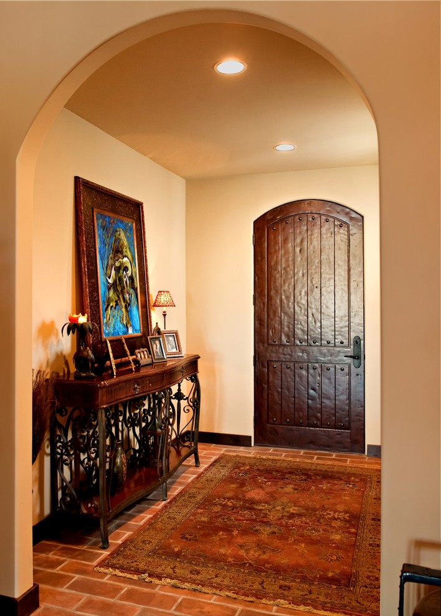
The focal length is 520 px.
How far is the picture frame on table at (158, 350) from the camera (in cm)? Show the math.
Endpoints: (154, 335), (160, 362)
Physical span ≈ 22.2 cm
Span in pixels = √((160 - 154)² + (362 - 335)²) = 28 px
Depth = focal length · physical span / span in pixels = 520 · 22.2 / 28 = 412.3 cm
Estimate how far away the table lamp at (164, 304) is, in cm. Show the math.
Endpoints: (159, 290), (164, 329)
Physical span ≈ 34.9 cm
Span in pixels = √((164 - 159)² + (329 - 290)²) = 39 px
Depth = focal length · physical span / span in pixels = 520 · 34.9 / 39 = 465.3 cm
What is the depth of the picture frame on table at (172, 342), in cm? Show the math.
Endpoints: (169, 330), (175, 357)
Physical span ≈ 24.6 cm
Span in pixels = √((175 - 169)² + (357 - 330)²) = 28 px
Depth = focal length · physical span / span in pixels = 520 · 24.6 / 28 = 456.9 cm
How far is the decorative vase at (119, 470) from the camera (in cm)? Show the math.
Endpoints: (119, 439), (118, 492)
Physical span ≈ 36.3 cm
Span in pixels = √((119 - 118)² + (492 - 439)²) = 53 px
Depth = focal length · physical span / span in pixels = 520 · 36.3 / 53 = 356.2 cm
